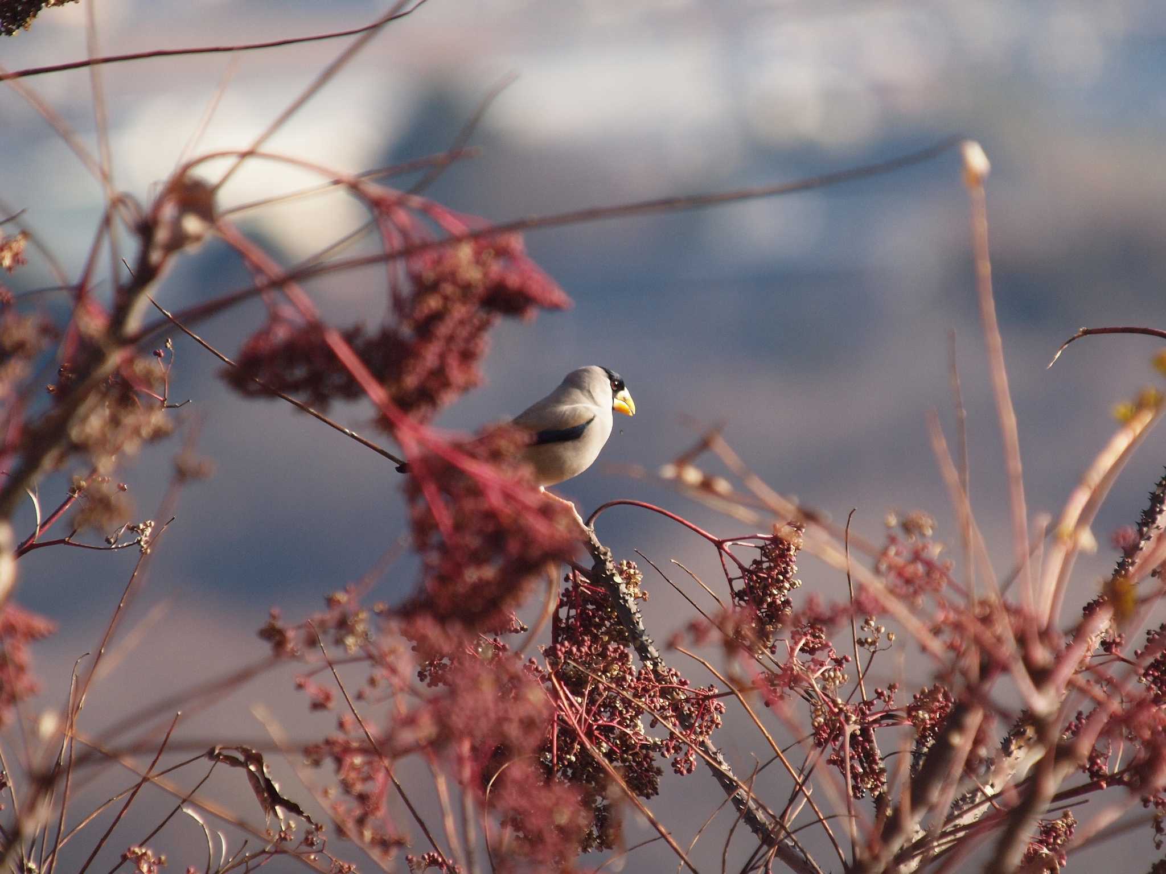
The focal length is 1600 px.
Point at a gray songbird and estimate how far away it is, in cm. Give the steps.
Location: (571, 423)
Edge pixels: (399, 472), (623, 379)
Size in the image = sqrt((623 - 399)^2 + (472 - 379)^2) = 243 px
Actual size: about 17.5 cm
Depth = focal length * actual size / size in the image = 1600 * 17.5 / 243 = 115.2 cm
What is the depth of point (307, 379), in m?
0.61
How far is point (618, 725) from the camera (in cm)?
87.1
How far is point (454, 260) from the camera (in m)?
0.61
